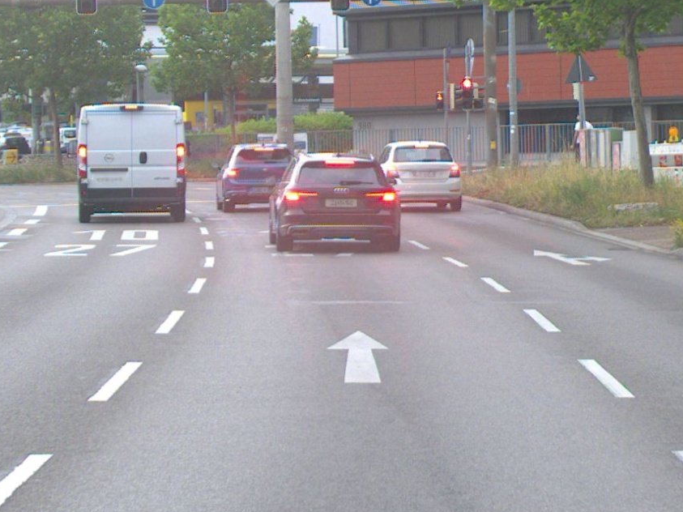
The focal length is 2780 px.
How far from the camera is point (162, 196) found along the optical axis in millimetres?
52204

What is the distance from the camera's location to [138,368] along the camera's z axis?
19878mm

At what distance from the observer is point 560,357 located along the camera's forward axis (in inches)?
826

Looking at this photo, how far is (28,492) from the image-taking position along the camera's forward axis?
12.9 meters

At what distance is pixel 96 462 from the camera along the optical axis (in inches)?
557

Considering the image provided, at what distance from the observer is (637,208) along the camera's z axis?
48.9 meters
